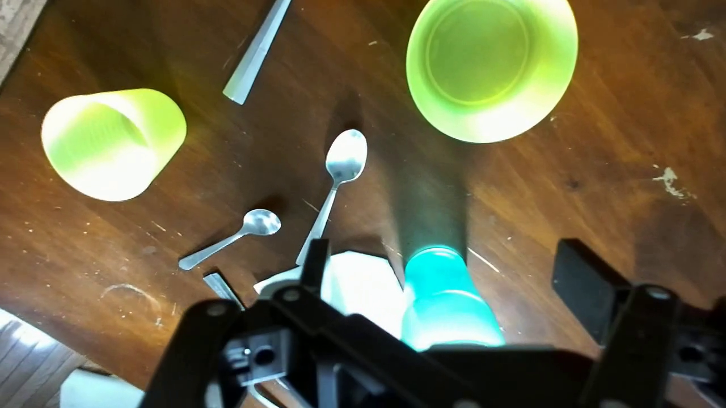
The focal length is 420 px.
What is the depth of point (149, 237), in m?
0.424
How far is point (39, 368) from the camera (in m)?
1.667
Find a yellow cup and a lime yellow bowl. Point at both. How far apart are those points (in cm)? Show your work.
Yellow cup: pixel (112, 132), depth ≈ 34.6 cm
Lime yellow bowl: pixel (492, 47), depth ≈ 33.5 cm
Difference in the image plane ≈ 32.0 cm
Depth difference = 34.6 − 33.5 = 1.1 cm
Straight-line distance = √(difference in the image plane² + depth difference²) = √(32.0² + 1.1²) = 32.0 cm
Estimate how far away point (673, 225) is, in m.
0.412
